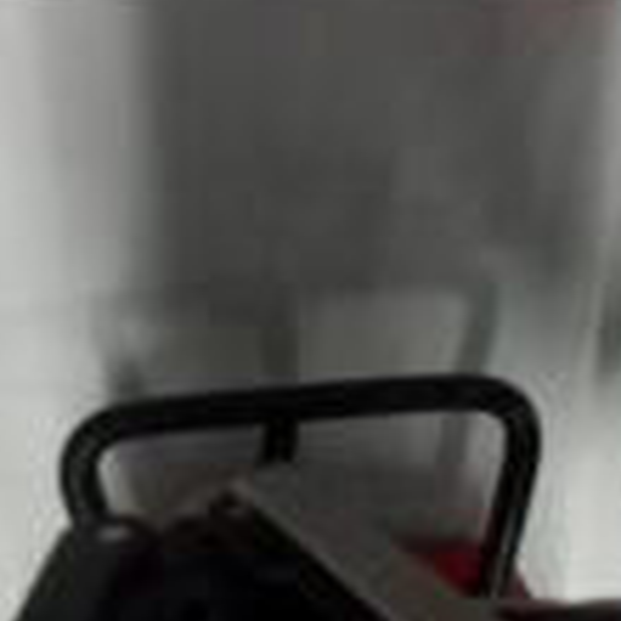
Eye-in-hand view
Estimate the distance between the camera and the spot at pixel column 477, row 471. Use millimetres. Just the number. 197
what depth is the spot at pixel column 234, row 138 at
Use millimetres. Just the number. 166
Say the depth of the spot at pixel column 533, row 132. Use millimetres. Just the number. 168
please estimate depth for the spot at pixel column 222, row 36
Use millimetres. Just the number. 159
how far away is the spot at pixel column 477, row 471 from the spot at pixel column 222, row 36
Use millimetres. Just the number. 135
Tell me the distance from the camera to the spot at pixel column 81, row 245. Use millimetres. Just the number. 172
